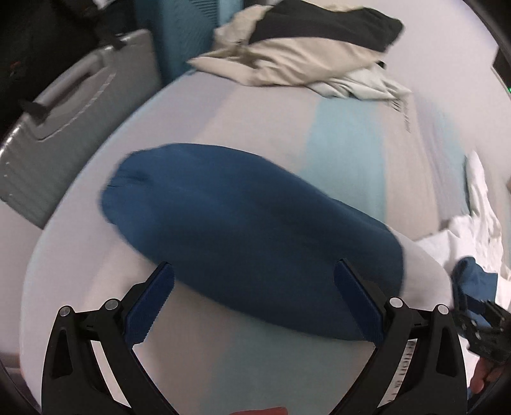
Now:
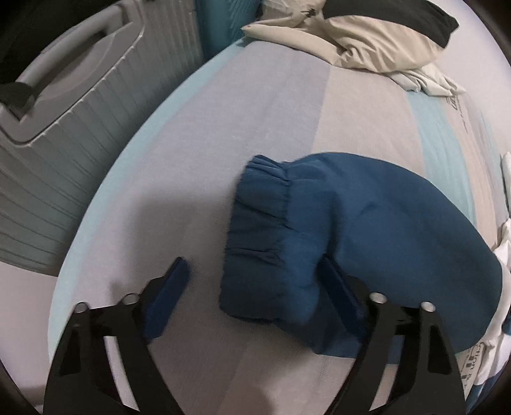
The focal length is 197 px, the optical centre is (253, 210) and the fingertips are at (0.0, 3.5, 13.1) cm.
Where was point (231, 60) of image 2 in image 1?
[170, 89]
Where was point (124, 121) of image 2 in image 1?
[99, 133]
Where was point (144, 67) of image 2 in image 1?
[115, 97]
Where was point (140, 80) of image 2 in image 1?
[112, 105]
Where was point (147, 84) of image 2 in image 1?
[117, 108]
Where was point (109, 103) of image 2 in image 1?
[91, 121]
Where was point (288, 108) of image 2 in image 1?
[185, 122]
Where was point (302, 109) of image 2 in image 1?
[194, 122]
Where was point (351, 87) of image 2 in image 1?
[248, 102]
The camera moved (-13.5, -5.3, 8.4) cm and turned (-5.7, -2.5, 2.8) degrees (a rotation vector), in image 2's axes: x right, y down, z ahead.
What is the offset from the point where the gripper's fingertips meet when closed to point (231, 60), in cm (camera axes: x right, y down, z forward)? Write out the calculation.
In image 1: (170, 89)
Lens distortion: too large to triangulate
Depth by eye ≈ 21.6 cm
Right of the camera ≈ -3.1 cm
Down from the camera ≈ -20.9 cm
Offset = (right, down, depth) − fingertips = (-3.1, -20.9, 21.6) − (0.0, 3.5, 13.1) = (-3.1, -24.4, 8.5) cm
Is that point where the fingertips would close? no
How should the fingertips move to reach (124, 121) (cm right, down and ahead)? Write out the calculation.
In image 1: (99, 133)
Lens distortion: too large to triangulate
Depth by eye ≈ 18.9 cm
Right of the camera ≈ -16.2 cm
Down from the camera ≈ -11.1 cm
Offset = (right, down, depth) − fingertips = (-16.2, -11.1, 18.9) − (0.0, 3.5, 13.1) = (-16.2, -14.6, 5.8) cm
Is that point where the fingertips would close? no
